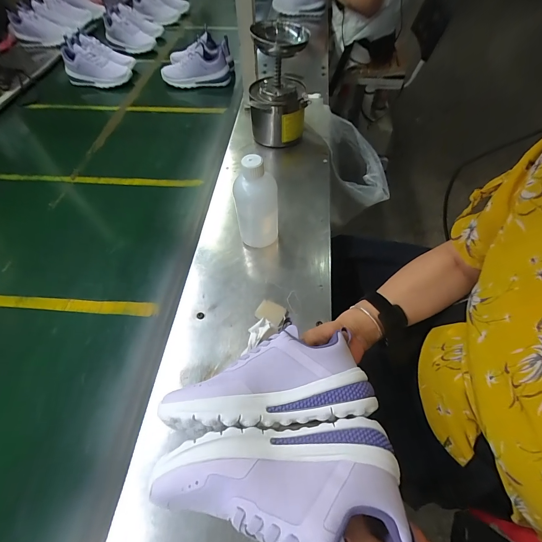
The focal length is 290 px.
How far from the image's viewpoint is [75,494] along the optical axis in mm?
390

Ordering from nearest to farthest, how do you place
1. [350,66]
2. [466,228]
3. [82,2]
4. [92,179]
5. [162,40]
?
1. [466,228]
2. [92,179]
3. [82,2]
4. [162,40]
5. [350,66]

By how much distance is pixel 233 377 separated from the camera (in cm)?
30.4

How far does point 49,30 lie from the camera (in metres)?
1.118

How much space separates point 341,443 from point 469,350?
16.1 cm

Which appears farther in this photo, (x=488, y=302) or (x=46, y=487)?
(x=46, y=487)

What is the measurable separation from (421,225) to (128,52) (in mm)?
1949

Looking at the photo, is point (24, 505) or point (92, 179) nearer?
point (24, 505)

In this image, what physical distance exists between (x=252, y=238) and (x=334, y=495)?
40.2 cm

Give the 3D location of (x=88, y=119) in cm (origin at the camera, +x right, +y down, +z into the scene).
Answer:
(-62.3, -51.7, 98.8)

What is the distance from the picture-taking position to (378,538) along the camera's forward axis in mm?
252

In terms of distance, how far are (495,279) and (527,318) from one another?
5.5 cm

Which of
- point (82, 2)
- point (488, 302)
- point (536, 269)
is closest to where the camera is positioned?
point (536, 269)

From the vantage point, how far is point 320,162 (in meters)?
0.764

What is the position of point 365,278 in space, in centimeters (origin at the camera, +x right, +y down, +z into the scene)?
(19.8, 1.6, 60.2)

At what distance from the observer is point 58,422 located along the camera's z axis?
0.437m

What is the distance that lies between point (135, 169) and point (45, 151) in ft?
1.148

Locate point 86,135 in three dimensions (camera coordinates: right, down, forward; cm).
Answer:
(-66.4, -48.9, 103.9)

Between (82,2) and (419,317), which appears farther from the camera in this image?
(82,2)

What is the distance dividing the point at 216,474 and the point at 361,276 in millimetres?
459

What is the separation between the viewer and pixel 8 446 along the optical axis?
0.420 metres

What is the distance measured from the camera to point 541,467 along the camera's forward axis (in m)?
0.207

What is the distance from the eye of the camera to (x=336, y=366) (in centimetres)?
32.2
